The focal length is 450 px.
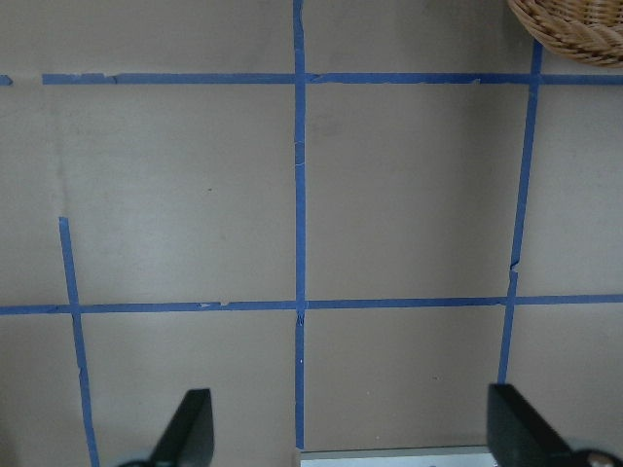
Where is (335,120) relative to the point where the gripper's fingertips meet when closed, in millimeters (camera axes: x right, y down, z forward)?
(10, -172, 295)

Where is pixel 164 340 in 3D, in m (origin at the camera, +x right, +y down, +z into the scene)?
(-0.165, 0.119, 0.504)

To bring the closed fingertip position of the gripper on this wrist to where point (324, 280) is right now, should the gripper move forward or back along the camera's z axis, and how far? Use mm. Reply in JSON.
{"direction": "forward", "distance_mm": 335}

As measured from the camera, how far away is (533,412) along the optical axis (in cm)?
12.4

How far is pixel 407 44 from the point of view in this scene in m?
0.44

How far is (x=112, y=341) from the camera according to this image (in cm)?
50.2

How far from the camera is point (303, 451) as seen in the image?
0.55 m

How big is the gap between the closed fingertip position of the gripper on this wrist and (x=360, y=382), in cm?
38.7

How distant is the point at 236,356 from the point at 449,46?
1.302 feet

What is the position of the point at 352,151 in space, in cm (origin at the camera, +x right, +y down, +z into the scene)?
(4.0, -8.4, 46.3)

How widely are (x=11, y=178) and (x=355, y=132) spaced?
35.2cm

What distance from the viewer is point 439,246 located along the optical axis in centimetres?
49.1

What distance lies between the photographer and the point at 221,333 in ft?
1.66

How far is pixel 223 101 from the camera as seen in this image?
1.463 ft

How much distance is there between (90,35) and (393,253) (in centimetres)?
37.0

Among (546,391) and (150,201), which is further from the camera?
(546,391)

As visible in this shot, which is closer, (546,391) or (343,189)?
(343,189)

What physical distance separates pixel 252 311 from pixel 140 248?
0.14m

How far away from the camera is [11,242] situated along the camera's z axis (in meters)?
0.47

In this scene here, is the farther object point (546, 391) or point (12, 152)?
point (546, 391)

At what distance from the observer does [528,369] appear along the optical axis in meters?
0.53

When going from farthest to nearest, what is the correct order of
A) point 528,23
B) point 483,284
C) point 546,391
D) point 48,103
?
point 546,391, point 483,284, point 48,103, point 528,23

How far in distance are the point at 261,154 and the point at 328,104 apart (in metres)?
0.08

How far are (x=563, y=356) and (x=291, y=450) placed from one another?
34.1 centimetres

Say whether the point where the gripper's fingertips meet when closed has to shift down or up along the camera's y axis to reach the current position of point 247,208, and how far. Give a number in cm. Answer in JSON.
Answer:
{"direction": "up", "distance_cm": 8.4}

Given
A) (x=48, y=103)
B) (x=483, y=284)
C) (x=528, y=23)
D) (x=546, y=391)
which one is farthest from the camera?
(x=546, y=391)

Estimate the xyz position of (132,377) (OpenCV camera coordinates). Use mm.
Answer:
(-205, 163, 513)
